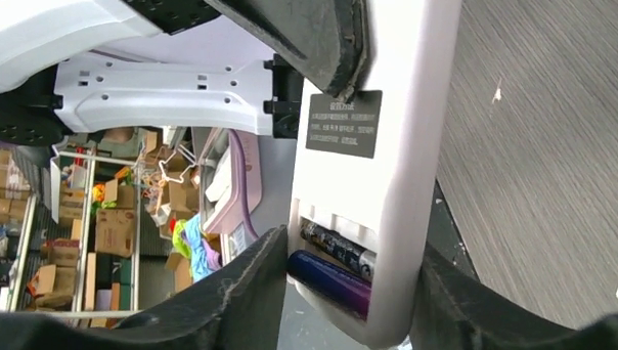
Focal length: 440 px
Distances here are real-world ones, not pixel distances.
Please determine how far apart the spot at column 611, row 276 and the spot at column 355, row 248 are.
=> 257 millimeters.
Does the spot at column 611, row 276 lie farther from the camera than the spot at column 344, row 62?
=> Yes.
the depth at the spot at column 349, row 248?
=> 118 millimeters.
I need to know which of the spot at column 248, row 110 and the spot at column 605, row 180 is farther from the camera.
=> The spot at column 248, row 110.
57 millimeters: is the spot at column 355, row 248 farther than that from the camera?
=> Yes.
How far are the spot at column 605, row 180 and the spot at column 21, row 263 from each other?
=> 4018 millimeters.
